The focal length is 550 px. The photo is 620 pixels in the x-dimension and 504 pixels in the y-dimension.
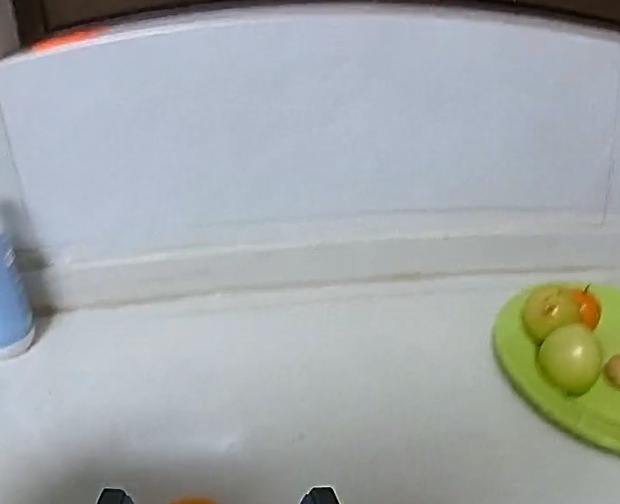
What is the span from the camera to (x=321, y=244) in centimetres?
50.2

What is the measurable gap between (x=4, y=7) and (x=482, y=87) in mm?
442

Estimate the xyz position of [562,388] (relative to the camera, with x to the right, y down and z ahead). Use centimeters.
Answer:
(18.5, 8.9, 35.6)

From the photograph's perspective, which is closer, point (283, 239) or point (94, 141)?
point (94, 141)

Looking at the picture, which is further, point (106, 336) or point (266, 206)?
point (266, 206)

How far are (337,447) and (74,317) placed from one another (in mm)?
292

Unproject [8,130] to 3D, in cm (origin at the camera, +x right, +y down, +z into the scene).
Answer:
(-26.0, -12.0, 42.6)

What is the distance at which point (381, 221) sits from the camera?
1.691 feet

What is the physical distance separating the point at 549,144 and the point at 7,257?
509mm

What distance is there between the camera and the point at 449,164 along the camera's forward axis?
0.50m

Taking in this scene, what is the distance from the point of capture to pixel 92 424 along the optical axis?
0.35 meters

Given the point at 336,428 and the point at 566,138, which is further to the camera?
the point at 566,138

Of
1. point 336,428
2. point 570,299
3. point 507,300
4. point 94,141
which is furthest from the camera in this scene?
point 507,300

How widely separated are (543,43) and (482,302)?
254 millimetres

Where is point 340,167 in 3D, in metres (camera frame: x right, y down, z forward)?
(0.029, -0.077, 0.490)

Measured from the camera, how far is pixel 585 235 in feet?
1.75

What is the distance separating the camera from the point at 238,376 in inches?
15.67

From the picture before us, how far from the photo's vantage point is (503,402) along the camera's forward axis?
0.37m

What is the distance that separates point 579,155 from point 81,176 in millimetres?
484

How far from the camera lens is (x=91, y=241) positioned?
0.48 meters

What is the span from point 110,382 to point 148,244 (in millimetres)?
149

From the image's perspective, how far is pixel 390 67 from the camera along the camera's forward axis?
17.90 inches

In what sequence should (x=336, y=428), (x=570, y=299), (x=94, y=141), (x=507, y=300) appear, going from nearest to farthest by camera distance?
1. (x=336, y=428)
2. (x=570, y=299)
3. (x=94, y=141)
4. (x=507, y=300)
